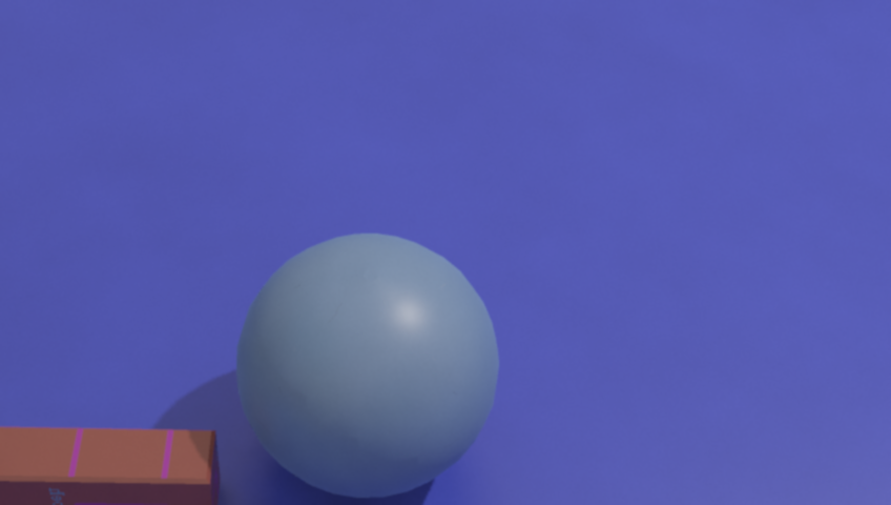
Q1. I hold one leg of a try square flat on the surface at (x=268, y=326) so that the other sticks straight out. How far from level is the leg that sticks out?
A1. 40 deg

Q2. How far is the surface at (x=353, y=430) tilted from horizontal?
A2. 64 deg

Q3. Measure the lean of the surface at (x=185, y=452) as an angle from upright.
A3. 90 deg

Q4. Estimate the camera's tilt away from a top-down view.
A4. 44 deg

